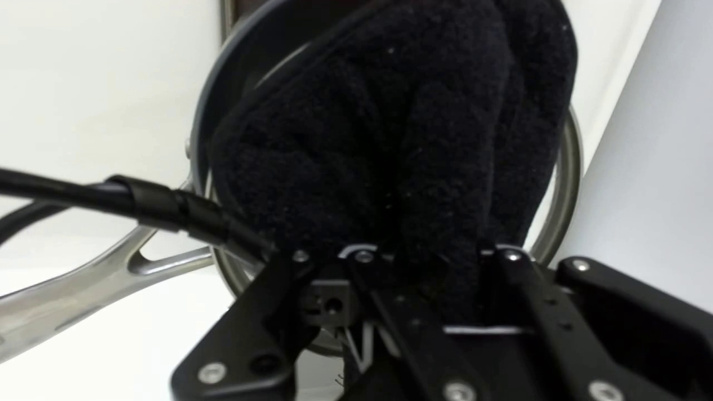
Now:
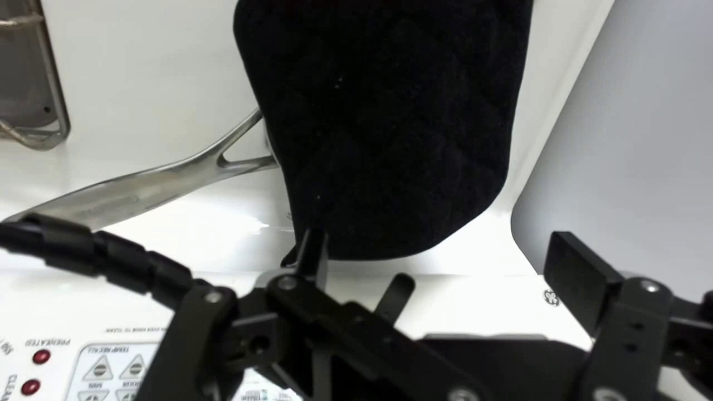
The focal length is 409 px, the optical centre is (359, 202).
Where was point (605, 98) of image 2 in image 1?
[655, 128]
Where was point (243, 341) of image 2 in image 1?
on the gripper
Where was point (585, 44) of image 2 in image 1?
[627, 63]
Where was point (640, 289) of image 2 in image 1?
on the gripper
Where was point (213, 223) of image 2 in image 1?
[176, 312]
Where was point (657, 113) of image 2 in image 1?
out of view
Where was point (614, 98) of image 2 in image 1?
[666, 127]
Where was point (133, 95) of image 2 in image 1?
[55, 166]
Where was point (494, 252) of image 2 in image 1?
hidden
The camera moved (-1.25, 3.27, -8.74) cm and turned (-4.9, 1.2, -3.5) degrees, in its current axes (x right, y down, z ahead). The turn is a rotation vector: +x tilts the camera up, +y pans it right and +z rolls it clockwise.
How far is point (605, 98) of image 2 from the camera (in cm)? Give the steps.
Match in image 1: (655, 128)
Lens distortion: small
Without the rotation = (655, 128) rotated by (4.9, -1.2, 3.5) degrees = (652, 111)
Parallax in x = 652 − 605 = 47 px
Pixels from centre = 652 − 359 = 293 px
Depth = (focal length × move right − pixels from centre × move ahead) / parallax = (409 × (-1.25) − 293 × (-8.74)) / 47 = (-511.25 − (-2560.82)) / 47 = 2049.57 / 47 = 43.6 cm
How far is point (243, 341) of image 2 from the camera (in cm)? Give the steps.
Match in image 1: it moves with the camera, so can't triangulate
Depth by eye ≈ 11.1 cm
